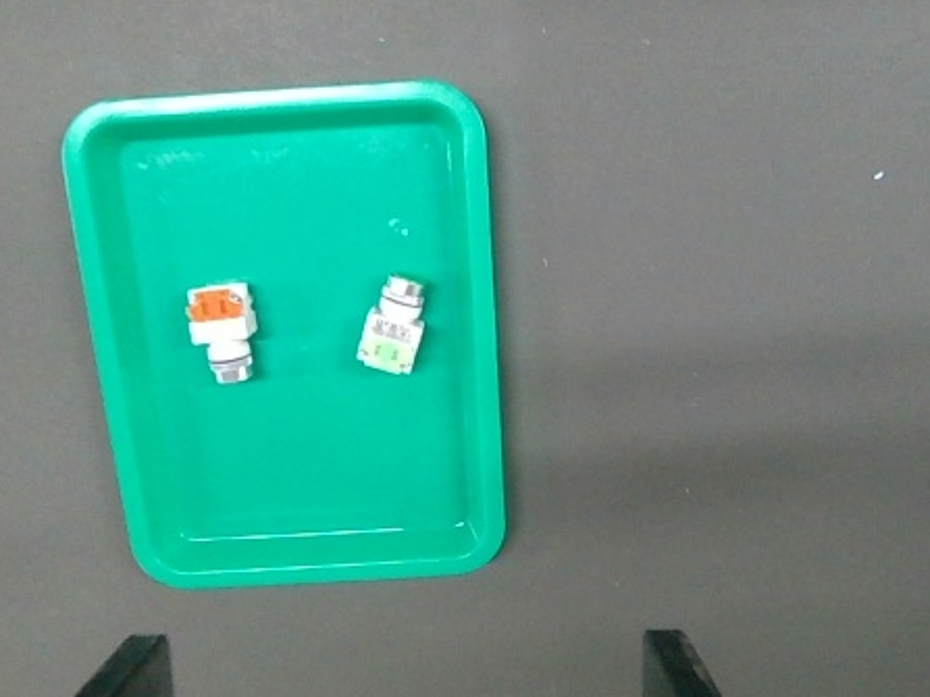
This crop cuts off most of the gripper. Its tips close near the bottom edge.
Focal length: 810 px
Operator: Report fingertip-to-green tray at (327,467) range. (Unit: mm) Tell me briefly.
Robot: 425 mm.
